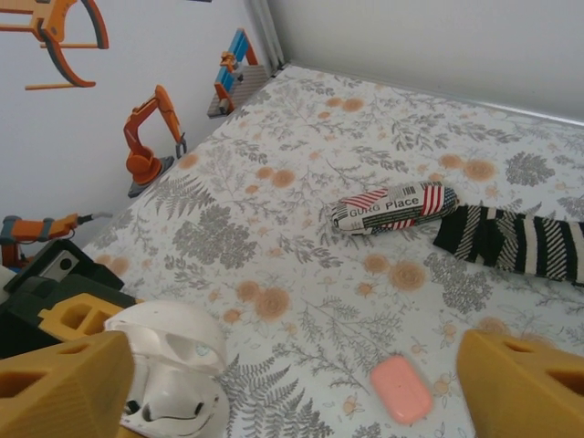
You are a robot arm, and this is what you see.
- Tell me how far the end effector's fingertips are from the pink case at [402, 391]. [inches] Format: JSON
- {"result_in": 12.1}
